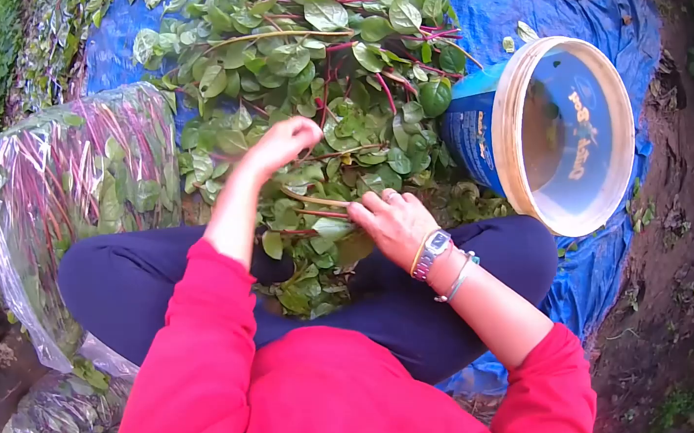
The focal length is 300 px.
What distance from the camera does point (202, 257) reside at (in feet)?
0.999

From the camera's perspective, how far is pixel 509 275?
1.050ft

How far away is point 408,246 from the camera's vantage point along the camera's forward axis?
34.1 centimetres

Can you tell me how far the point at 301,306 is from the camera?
26.22 inches

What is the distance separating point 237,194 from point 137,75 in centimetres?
47.2

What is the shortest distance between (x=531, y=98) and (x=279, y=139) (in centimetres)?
50.7

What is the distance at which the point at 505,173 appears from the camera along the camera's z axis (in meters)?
0.352

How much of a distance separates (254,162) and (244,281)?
14.6 centimetres

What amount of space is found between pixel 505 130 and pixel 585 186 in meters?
0.297

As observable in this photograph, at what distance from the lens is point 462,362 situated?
2.622 feet

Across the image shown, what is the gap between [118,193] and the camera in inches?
14.13

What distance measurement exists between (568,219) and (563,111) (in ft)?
0.889

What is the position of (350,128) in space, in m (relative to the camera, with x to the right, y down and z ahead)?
(0.007, -0.161, 0.538)

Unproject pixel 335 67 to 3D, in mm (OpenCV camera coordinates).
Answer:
(-18, -263, 488)

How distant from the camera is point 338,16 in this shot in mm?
431

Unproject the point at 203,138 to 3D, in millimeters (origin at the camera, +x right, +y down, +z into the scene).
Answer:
(-292, -159, 551)

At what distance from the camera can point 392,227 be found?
0.347 m
